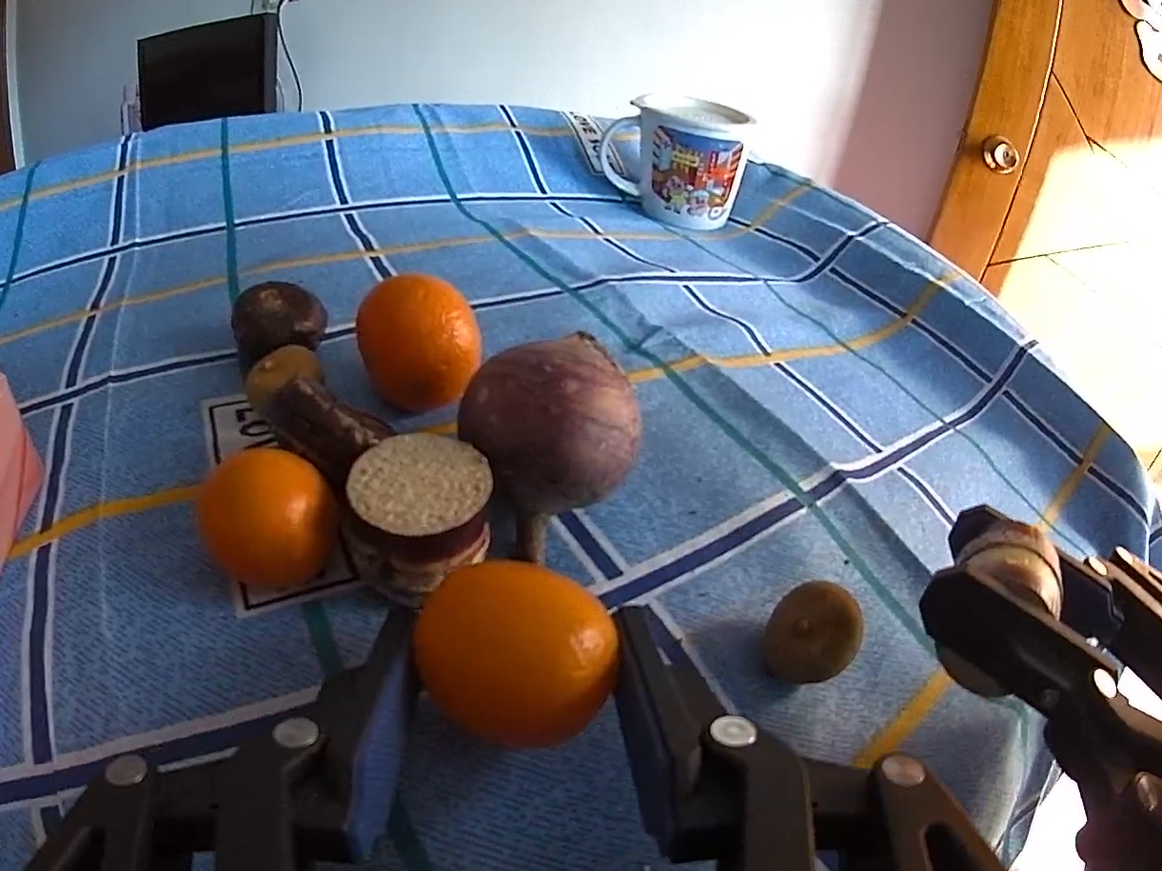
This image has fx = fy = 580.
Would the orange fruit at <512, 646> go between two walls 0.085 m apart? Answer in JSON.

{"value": true}

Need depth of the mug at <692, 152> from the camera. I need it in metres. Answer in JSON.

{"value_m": 0.37}

